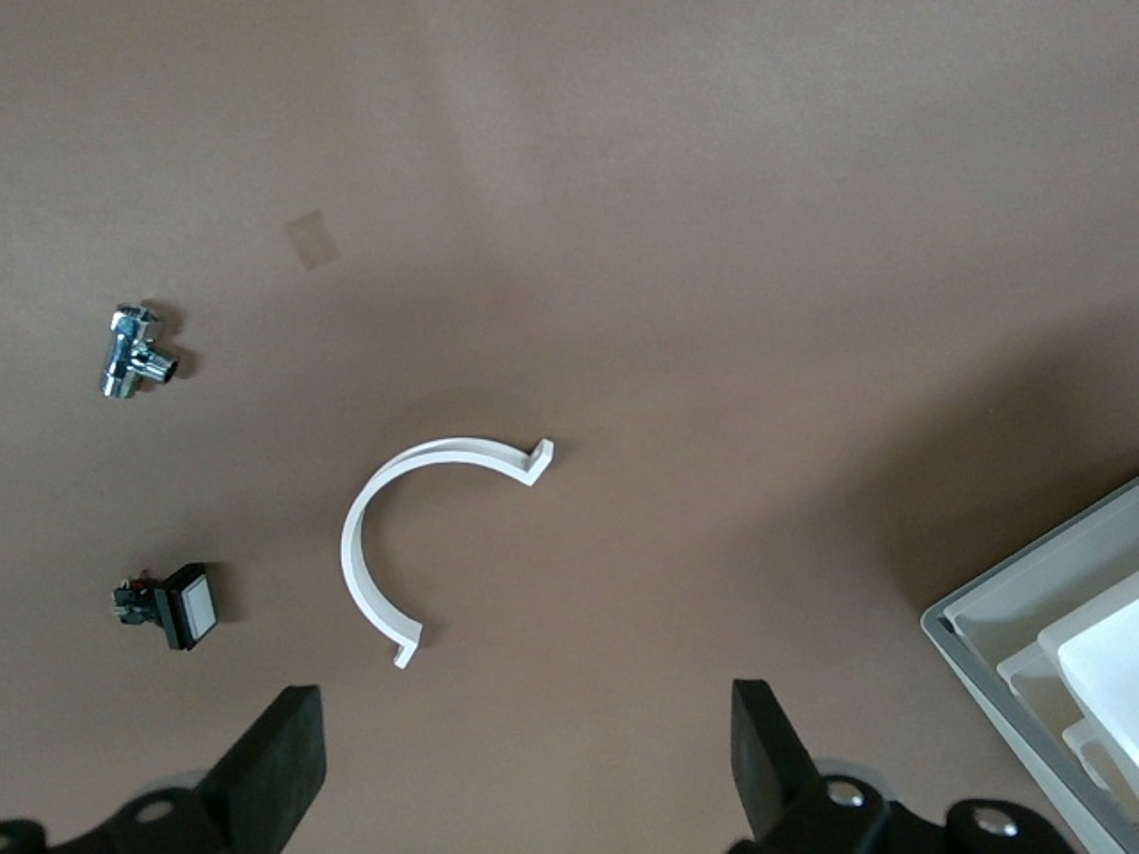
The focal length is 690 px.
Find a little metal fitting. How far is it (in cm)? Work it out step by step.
Pixel: (134, 351)
Endpoints: (135, 390), (150, 309)
Apparent span = √((150 - 135)² + (390 - 309)²) = 82 px
True span ≈ 5.2 cm
Depth = focal length · true span / apparent span = 690 · 5.2 / 82 = 43.8 cm
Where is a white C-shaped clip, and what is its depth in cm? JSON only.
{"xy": [355, 541], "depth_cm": 46.8}
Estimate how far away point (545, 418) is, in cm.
45.5
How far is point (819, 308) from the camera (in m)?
0.44
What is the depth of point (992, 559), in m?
0.51
